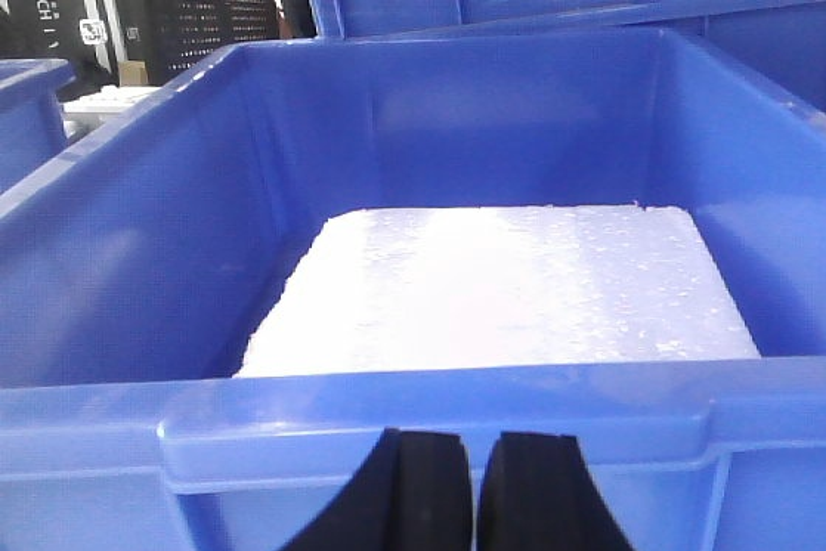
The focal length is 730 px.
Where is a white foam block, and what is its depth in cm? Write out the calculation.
Pixel: (495, 288)
Endpoints: (281, 294), (721, 278)
Apparent size = sqrt((721 - 281)^2 + (294 - 278)^2) = 440 px
Physical size: about 24.0 cm
Depth = focal length * physical size / apparent size = 730 * 24.0 / 440 = 39.8 cm
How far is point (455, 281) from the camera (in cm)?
41.0
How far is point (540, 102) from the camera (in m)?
0.586
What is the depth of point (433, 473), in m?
0.105
